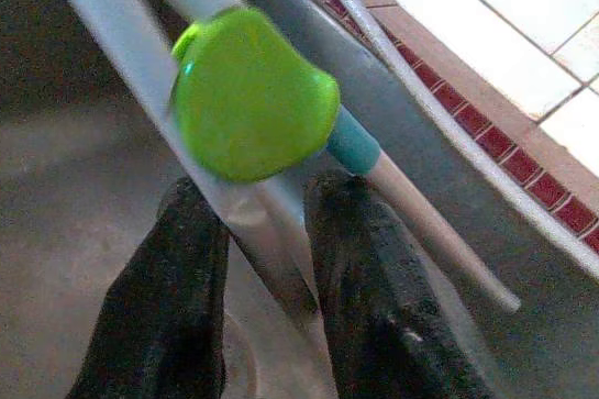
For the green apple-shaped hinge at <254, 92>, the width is 2.7cm.
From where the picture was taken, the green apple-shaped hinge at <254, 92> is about 6.7cm away.
